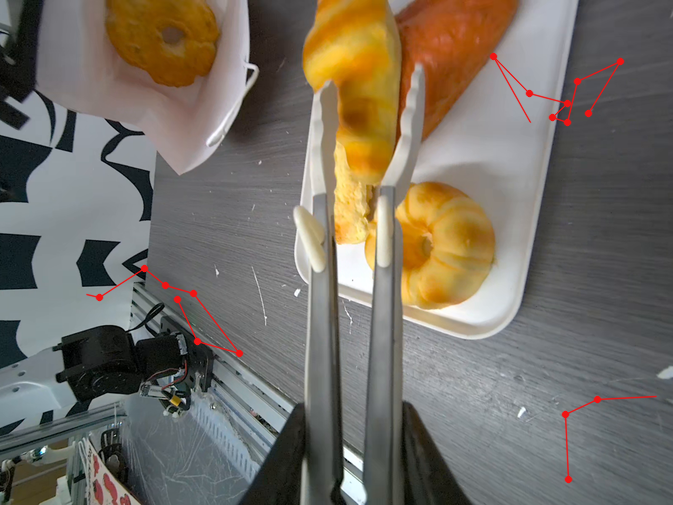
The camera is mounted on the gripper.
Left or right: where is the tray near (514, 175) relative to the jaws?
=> right
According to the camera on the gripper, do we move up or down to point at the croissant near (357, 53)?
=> up
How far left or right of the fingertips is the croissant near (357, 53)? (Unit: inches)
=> right 0.2 inches
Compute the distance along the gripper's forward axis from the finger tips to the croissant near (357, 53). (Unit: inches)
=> 6.0 inches
